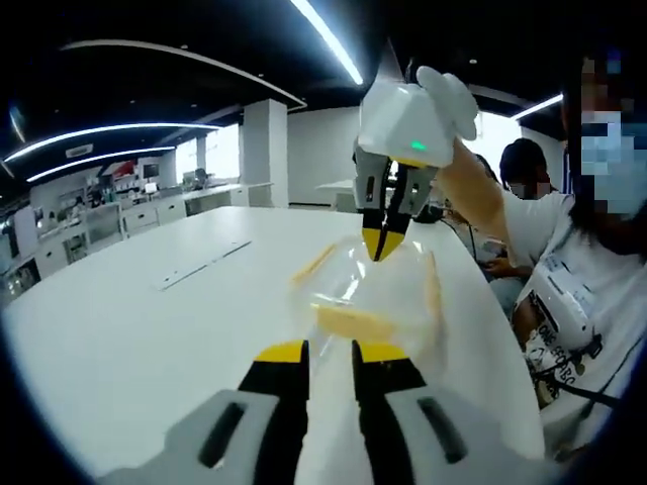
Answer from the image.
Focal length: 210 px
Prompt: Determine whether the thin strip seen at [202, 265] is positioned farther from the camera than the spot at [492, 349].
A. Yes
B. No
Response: A.

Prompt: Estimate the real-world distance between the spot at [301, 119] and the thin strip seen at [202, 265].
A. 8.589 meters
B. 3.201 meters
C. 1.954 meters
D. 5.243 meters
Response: D.

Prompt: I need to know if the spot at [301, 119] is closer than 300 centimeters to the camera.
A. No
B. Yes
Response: A.

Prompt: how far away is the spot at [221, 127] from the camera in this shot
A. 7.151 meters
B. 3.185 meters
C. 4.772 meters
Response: C.

